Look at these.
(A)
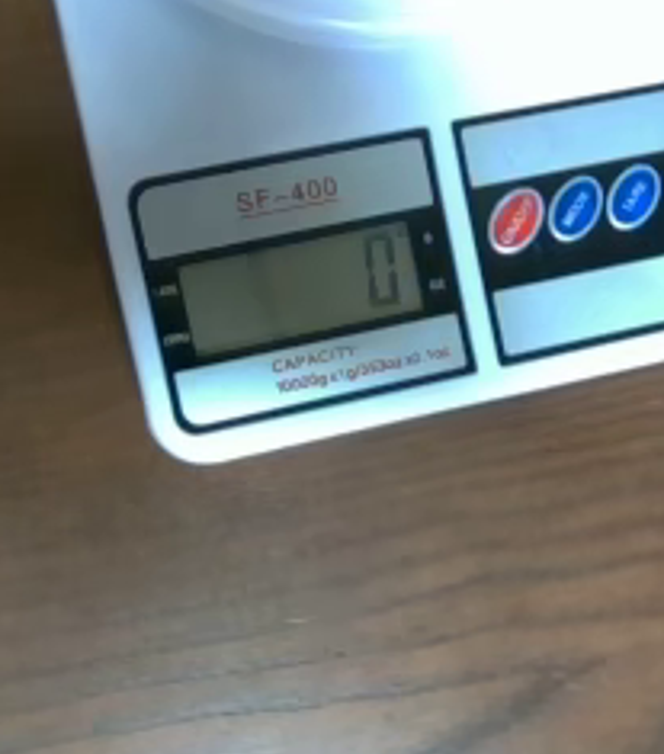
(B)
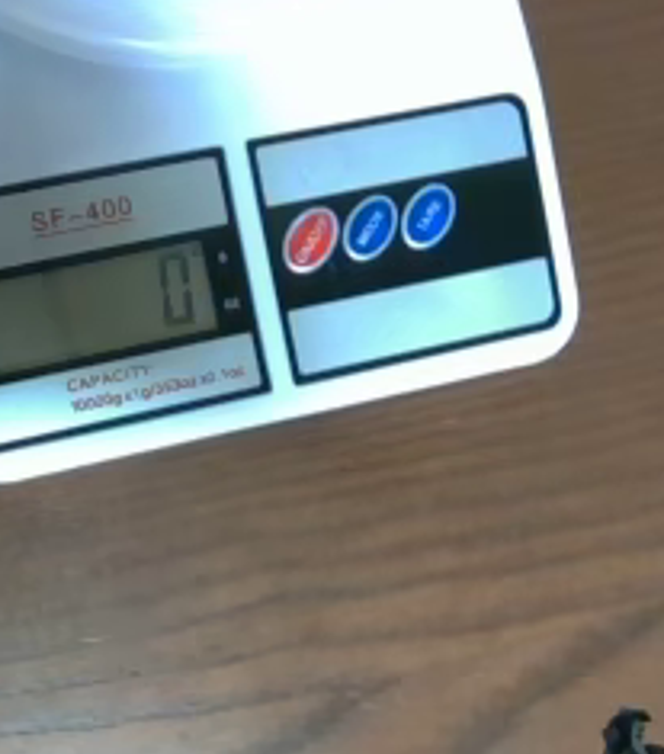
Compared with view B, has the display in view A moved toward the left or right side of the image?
right
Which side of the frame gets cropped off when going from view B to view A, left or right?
right
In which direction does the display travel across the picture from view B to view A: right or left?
right
